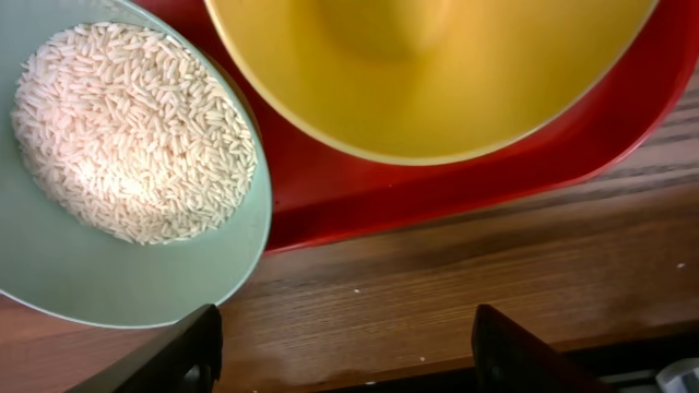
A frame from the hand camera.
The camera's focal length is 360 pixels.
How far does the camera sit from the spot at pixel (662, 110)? 13.3 cm
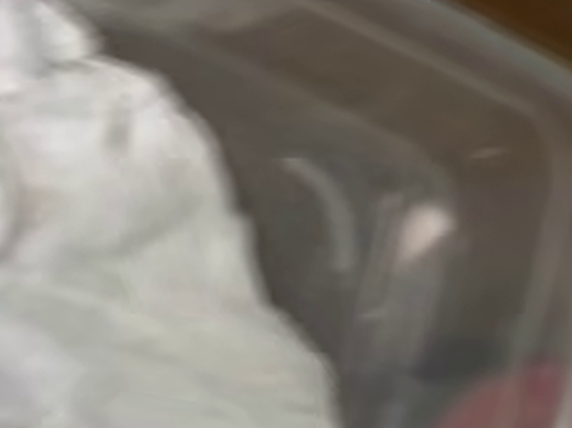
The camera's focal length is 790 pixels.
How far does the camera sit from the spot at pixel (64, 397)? 21.2 cm
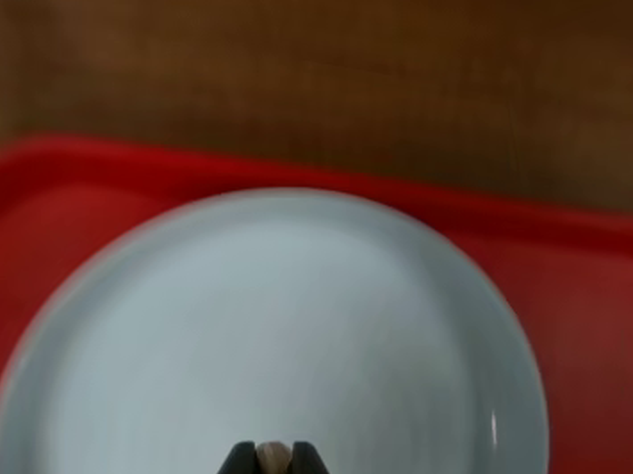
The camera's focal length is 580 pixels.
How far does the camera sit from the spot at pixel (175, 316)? 19.1 cm
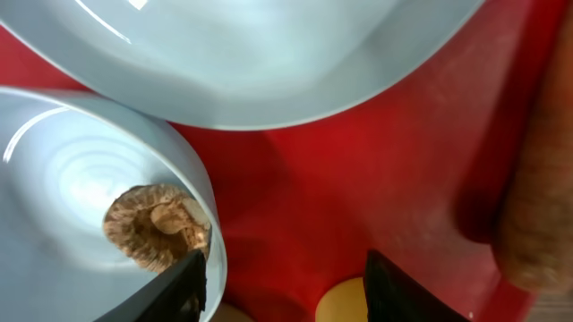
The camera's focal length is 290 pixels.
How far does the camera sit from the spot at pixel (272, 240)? 15.7 cm
